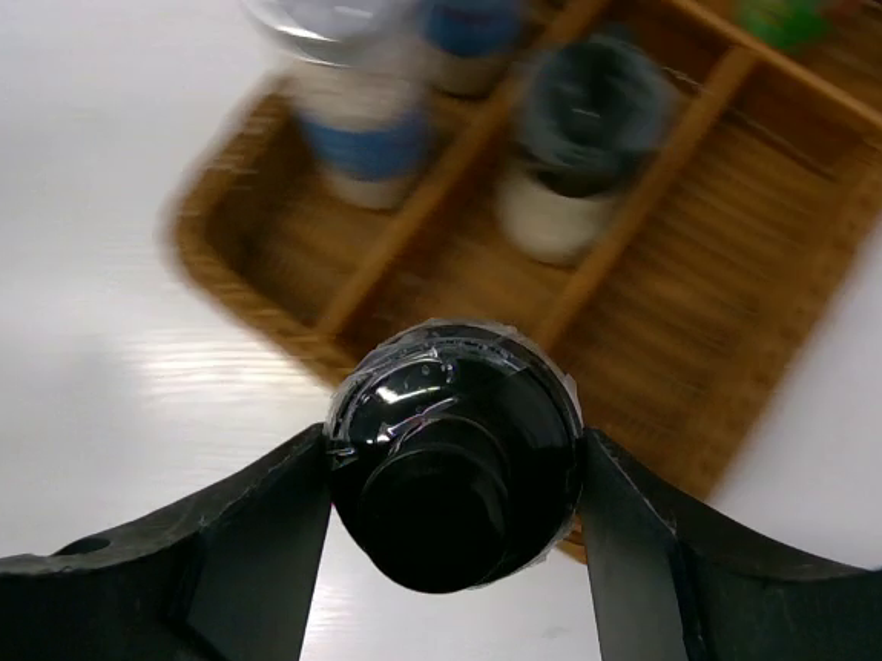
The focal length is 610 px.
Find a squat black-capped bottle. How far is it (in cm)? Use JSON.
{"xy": [453, 451], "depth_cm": 10.8}
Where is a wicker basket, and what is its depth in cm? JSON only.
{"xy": [710, 247], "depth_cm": 34.9}
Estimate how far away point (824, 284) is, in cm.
29.1
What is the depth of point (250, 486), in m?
0.101
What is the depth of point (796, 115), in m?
0.331
